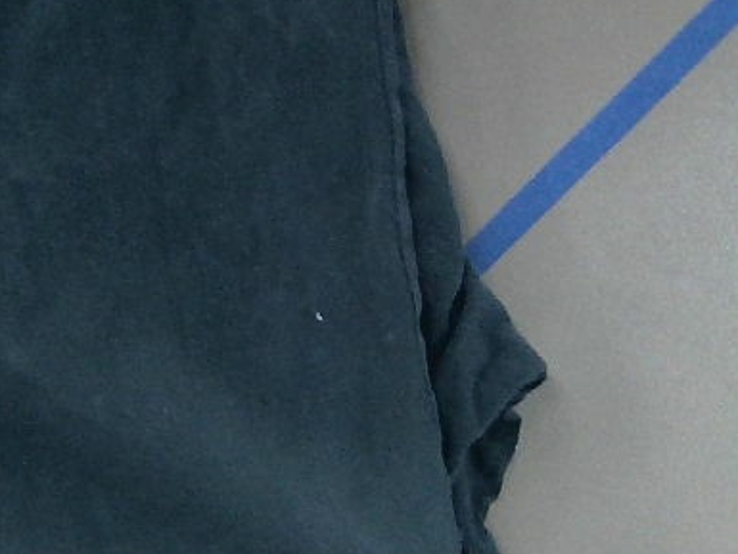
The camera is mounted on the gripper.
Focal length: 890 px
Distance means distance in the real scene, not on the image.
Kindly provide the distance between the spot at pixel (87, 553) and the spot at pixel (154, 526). Just about 0.021 m.
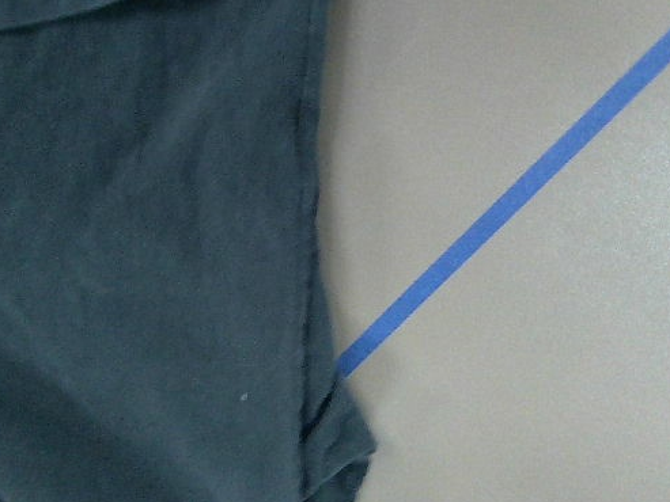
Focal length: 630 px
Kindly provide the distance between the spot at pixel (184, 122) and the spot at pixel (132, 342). Just about 0.100 m.
